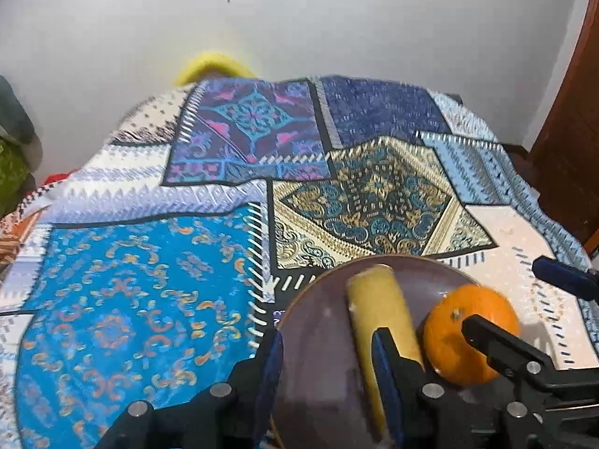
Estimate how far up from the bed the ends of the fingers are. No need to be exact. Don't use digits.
Six centimetres.
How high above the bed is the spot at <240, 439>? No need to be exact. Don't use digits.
Eleven centimetres.
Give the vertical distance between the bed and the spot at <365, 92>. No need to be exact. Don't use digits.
Five centimetres.
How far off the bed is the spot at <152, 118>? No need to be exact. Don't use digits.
Five centimetres.
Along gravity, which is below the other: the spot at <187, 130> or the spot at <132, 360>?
The spot at <132, 360>.
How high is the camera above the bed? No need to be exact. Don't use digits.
Nineteen centimetres.
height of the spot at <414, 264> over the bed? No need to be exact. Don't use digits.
Two centimetres.
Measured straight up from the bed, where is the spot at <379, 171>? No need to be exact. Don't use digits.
Two centimetres.
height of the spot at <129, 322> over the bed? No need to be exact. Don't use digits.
Zero centimetres.
